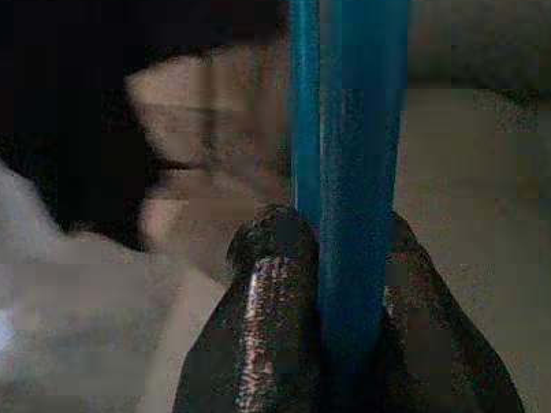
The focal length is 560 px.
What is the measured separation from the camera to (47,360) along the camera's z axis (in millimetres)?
835

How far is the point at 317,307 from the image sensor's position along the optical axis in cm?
6.7

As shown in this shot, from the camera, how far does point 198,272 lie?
3.182 ft

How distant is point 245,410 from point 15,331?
2.976 feet

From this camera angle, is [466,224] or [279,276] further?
[466,224]

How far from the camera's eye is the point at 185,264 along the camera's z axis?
3.202ft

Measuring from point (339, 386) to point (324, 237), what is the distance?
0.02 m

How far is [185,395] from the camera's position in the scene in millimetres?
61

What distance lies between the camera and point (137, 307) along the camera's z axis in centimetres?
90.9

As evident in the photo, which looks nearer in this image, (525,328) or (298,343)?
(298,343)

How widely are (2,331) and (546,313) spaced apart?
2.465 ft

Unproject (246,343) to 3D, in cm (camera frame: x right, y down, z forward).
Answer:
(-0.3, 1.5, 6.1)

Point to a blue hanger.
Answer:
[352, 103]

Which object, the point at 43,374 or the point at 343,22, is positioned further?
the point at 43,374

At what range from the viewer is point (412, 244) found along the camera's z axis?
0.08 meters

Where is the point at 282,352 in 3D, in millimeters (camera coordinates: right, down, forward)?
(1, 16, 60)

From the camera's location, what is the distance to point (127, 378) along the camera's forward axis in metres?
0.84
